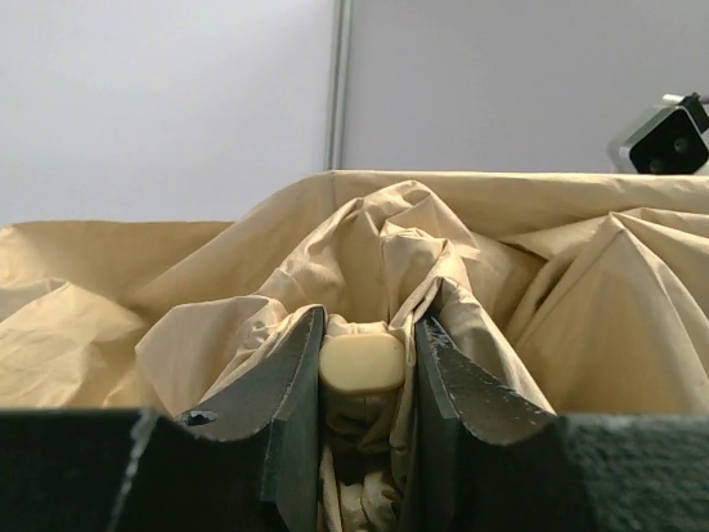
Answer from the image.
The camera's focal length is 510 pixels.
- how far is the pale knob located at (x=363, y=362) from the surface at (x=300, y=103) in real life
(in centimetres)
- about 78.6 centimetres
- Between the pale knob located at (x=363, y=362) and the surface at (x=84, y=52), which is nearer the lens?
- the pale knob located at (x=363, y=362)
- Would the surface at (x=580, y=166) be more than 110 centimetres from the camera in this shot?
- nope
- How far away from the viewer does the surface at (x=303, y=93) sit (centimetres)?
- about 83.4 centimetres
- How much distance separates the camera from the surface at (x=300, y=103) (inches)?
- about 32.8 inches
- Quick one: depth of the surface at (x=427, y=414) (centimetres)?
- about 8.1 centimetres
